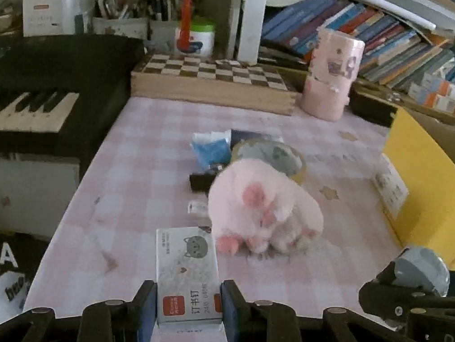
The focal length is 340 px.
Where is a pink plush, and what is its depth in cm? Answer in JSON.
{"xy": [262, 212], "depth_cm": 27.0}
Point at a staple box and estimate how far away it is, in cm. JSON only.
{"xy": [189, 279], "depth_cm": 15.1}
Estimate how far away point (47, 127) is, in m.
0.433
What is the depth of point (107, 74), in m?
0.527
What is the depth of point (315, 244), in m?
0.321
